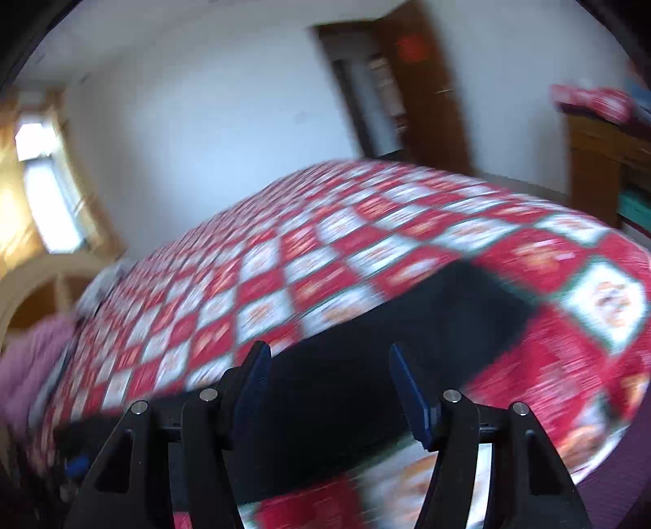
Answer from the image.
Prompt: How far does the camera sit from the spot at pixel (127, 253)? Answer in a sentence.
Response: The spot at pixel (127, 253) has a depth from the camera of 155.9 centimetres.

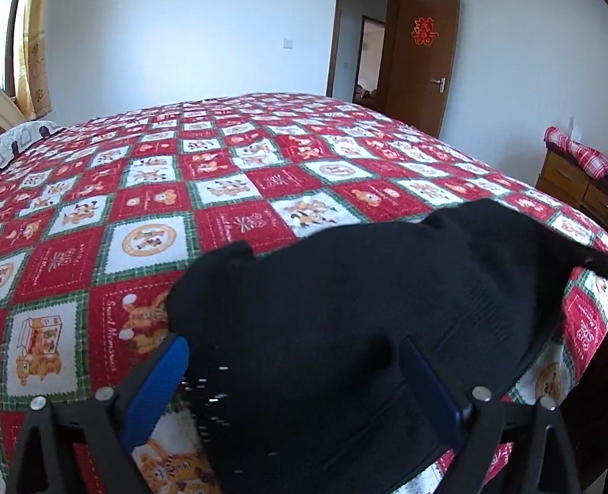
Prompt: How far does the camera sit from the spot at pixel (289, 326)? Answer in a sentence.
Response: The spot at pixel (289, 326) has a depth from the camera of 12.5 centimetres.

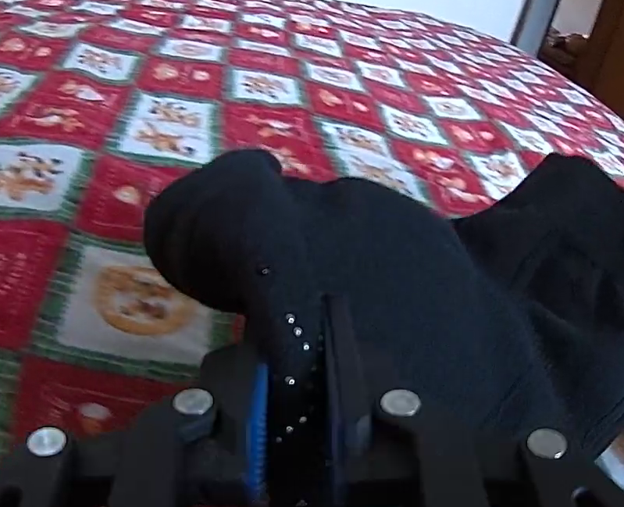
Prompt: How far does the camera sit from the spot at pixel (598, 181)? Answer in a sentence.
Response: The spot at pixel (598, 181) has a depth from the camera of 23.4 centimetres.

